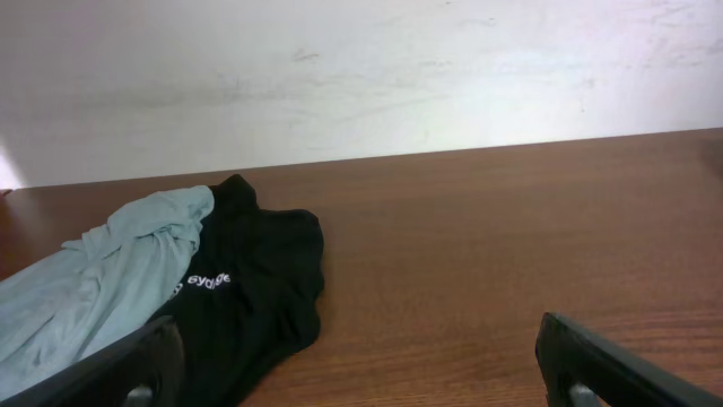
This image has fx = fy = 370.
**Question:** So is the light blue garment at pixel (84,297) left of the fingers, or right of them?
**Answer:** Going by the photo, left.

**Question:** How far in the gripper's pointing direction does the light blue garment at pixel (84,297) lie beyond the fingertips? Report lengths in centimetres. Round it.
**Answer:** Approximately 19 cm.

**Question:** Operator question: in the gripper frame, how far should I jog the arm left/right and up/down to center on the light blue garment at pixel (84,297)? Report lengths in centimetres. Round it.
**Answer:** You'd move 25 cm left and 15 cm down.

